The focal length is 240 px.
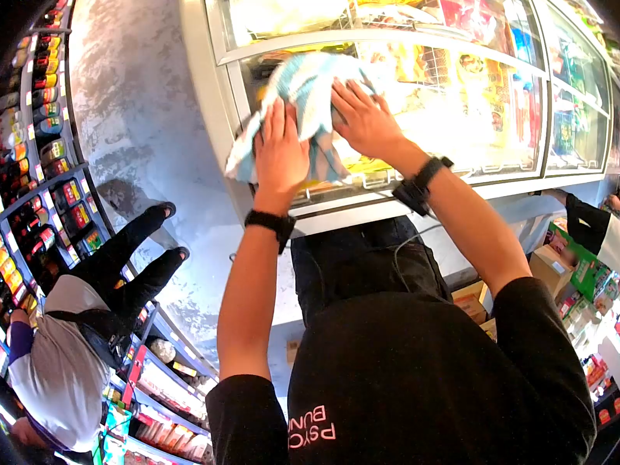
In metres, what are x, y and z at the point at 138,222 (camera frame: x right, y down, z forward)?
(-0.821, -0.063, 0.931)

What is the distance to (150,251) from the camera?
136.3 cm

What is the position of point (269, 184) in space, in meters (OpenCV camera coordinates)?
(-0.059, -0.072, 0.346)

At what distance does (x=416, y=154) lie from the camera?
0.996 ft

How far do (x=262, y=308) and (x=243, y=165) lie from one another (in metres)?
0.255

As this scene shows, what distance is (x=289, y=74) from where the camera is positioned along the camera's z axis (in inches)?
12.80

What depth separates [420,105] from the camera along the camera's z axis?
1.999 ft

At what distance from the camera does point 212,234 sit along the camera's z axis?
56.26 inches

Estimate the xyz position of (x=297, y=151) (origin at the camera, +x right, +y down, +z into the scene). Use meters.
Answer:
(-0.020, -0.129, 0.366)

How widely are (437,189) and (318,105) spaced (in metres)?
0.225

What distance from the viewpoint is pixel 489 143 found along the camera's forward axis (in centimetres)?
56.2

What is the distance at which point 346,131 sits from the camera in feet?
1.223

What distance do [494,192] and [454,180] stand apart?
2.024 ft

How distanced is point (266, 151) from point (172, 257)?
1179mm

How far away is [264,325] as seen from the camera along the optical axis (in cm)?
28.5

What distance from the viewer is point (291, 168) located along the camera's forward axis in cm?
35.4
